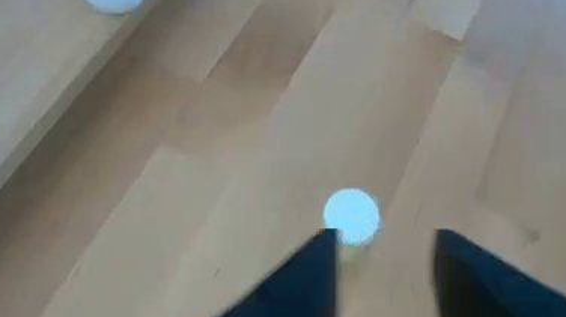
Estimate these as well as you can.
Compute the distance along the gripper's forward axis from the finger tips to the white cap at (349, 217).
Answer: 0.109 meters
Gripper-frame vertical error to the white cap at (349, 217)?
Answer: 0.041 meters down
